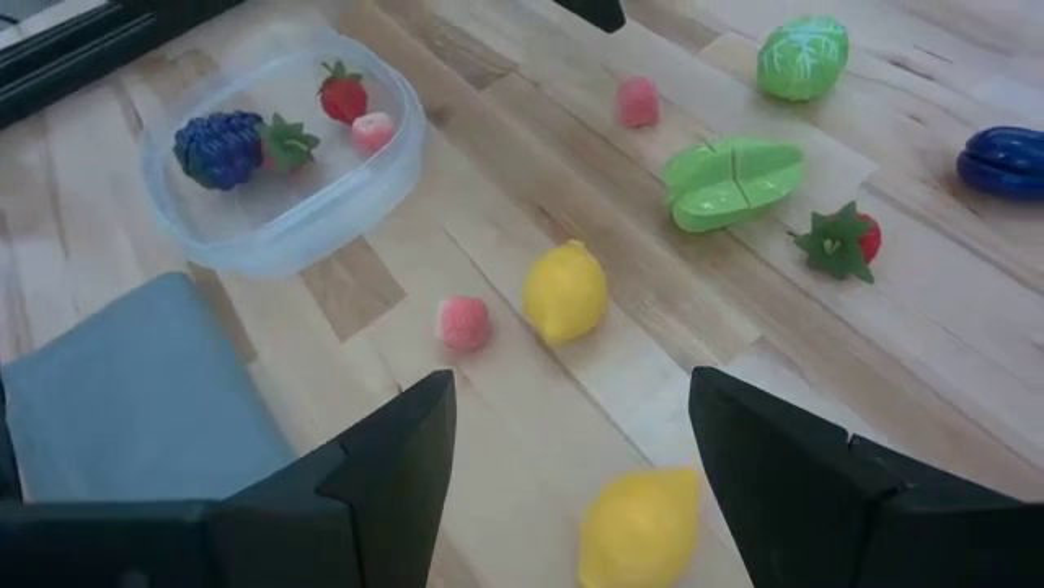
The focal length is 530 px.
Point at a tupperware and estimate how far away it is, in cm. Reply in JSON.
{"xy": [353, 182], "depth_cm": 31.3}
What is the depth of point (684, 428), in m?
0.252
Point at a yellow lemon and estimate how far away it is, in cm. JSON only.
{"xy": [566, 291], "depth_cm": 25.7}
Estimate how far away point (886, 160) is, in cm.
30.9
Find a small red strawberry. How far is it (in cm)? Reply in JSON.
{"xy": [343, 92], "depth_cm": 36.5}
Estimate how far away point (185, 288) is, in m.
0.322
